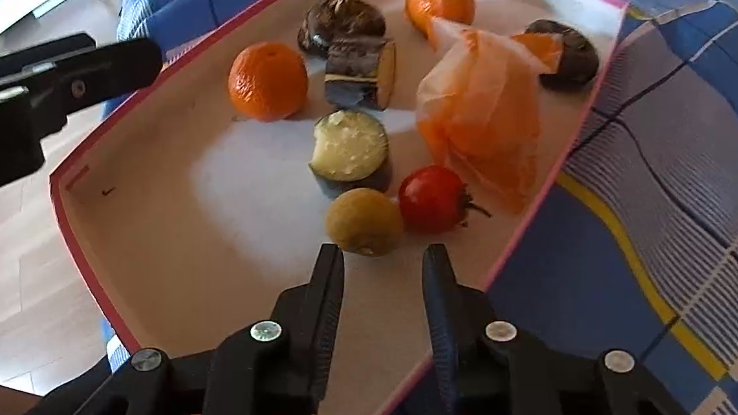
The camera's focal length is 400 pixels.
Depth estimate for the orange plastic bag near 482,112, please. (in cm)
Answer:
14.4
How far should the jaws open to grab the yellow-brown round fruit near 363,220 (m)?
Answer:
0.028
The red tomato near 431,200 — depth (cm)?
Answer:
14.4
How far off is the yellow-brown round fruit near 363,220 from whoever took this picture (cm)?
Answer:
13.8
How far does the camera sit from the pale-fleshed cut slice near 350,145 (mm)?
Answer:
155
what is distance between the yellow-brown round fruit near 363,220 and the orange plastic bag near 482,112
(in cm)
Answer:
5.8
